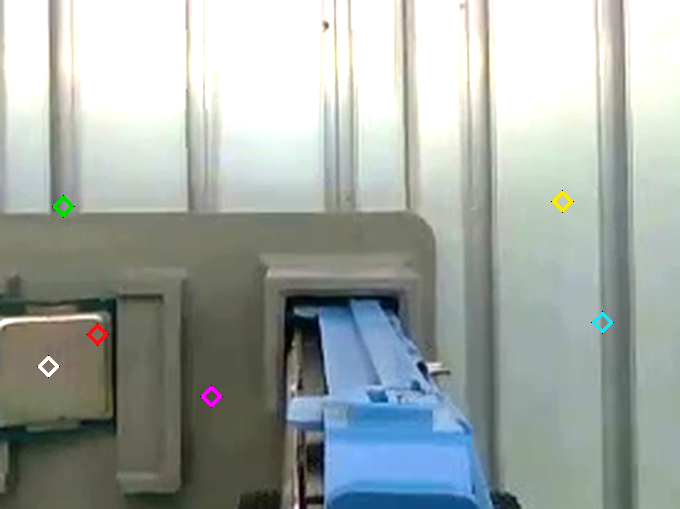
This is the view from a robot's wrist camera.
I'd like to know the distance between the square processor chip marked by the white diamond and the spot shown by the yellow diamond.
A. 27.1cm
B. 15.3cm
B
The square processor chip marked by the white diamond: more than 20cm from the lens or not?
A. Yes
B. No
A
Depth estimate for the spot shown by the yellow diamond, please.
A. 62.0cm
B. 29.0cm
B
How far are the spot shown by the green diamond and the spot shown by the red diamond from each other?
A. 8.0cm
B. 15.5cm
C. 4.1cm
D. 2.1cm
C
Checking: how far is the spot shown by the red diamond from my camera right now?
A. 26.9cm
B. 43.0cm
A
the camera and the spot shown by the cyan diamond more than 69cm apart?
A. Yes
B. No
B
